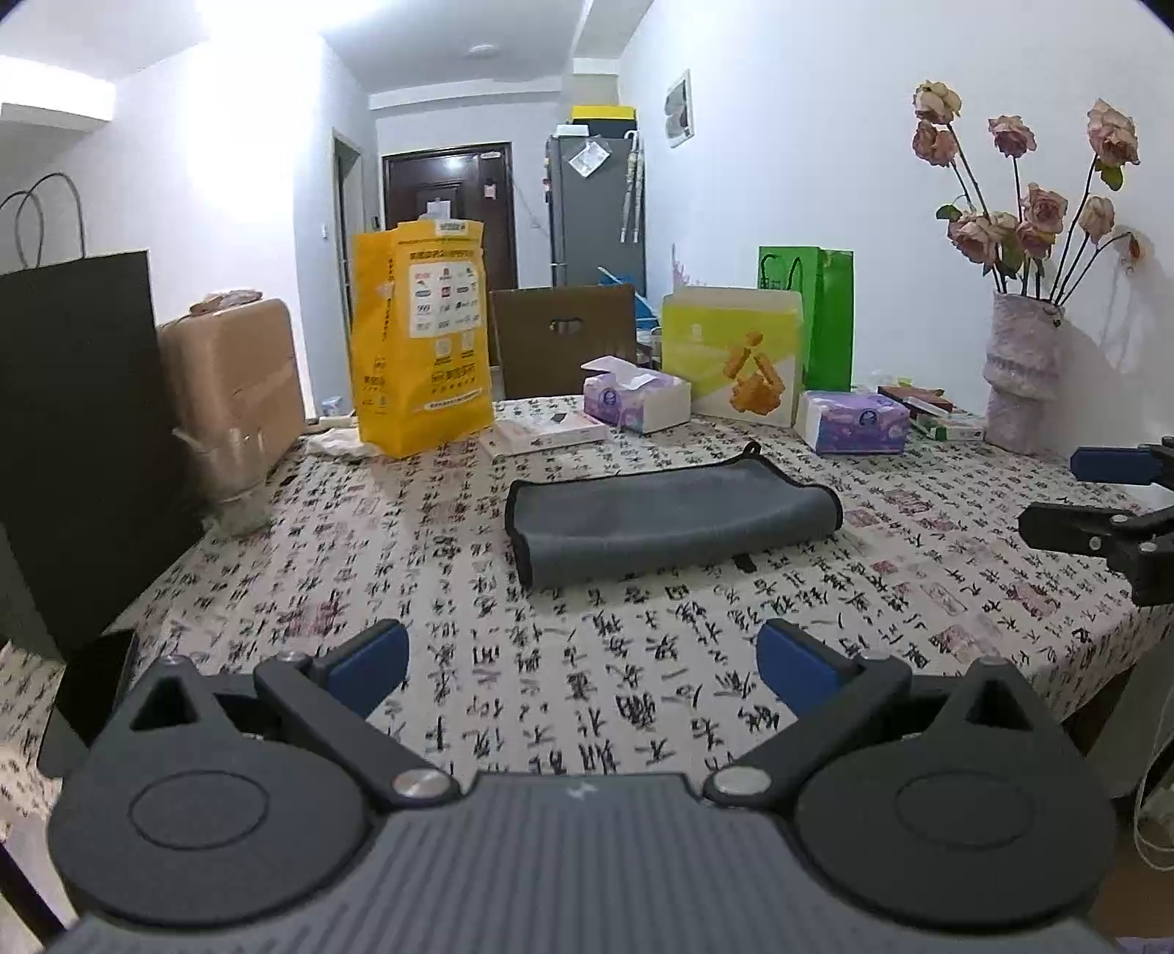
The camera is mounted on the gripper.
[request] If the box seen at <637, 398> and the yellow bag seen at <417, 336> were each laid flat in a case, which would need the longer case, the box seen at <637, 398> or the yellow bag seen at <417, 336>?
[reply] the yellow bag
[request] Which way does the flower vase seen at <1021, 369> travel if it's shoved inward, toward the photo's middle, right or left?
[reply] left
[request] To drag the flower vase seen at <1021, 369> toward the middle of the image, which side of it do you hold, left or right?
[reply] left
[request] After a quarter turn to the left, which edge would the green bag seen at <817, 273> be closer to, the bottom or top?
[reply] top
